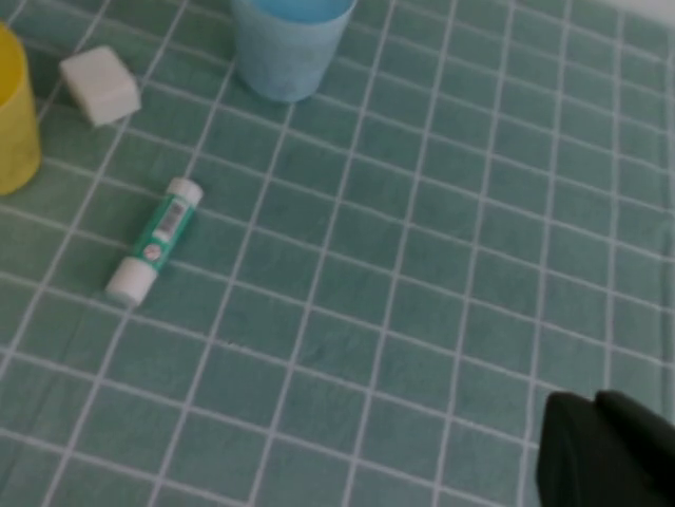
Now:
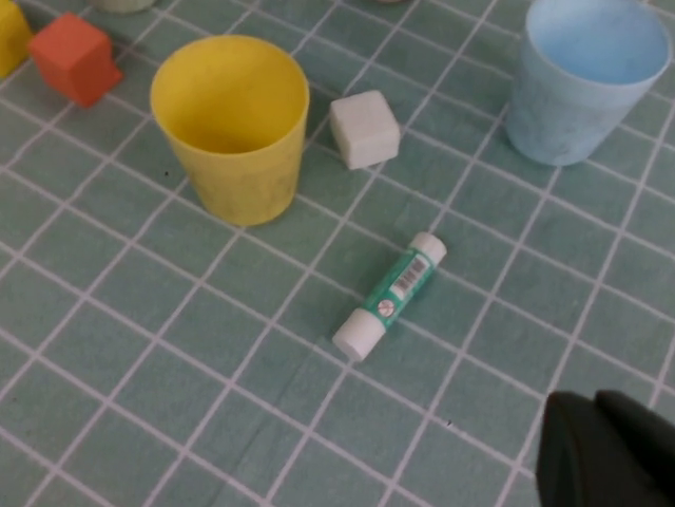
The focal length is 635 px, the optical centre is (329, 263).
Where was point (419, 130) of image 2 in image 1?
[159, 81]
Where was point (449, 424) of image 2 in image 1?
[230, 343]
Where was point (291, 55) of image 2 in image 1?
[10, 20]
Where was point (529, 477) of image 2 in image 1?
[305, 373]
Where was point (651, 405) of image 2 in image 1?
[390, 291]
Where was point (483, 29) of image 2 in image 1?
out of view
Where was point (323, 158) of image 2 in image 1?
[65, 118]
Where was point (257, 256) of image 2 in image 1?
[13, 225]
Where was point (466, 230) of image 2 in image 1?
[219, 170]
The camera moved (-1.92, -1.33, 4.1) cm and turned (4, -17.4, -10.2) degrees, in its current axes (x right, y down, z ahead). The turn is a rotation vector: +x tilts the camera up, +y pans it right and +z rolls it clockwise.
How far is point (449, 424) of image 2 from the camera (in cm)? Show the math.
In image 1: (230, 343)
Lens distortion: small
Without the rotation = (230, 343) rotated by (-4, 17.4, 10.2) degrees = (407, 386)
Disparity in x = 407 - 449 = -42 px
Pixels from centre = 407 - 329 = 78 px
Depth = (focal length * move right - pixels from centre * move ahead) / disparity = (635 * (-1.92) - 78 * 4.1) / (-42) = (-1219.2 - 319.8) / (-42) = -1539 / (-42) = 36.6 cm
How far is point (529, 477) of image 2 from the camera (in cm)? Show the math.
In image 1: (305, 373)
Lens distortion: small
Without the rotation = (305, 373) rotated by (-4, 17.4, 10.2) degrees = (477, 435)
Disparity in x = 477 - 529 = -52 px
Pixels from centre = 477 - 329 = 148 px
Depth = (focal length * move right - pixels from centre * move ahead) / disparity = (635 * (-1.92) - 148 * 4.1) / (-52) = (-1219.2 - 606.8) / (-52) = -1826 / (-52) = 35.1 cm
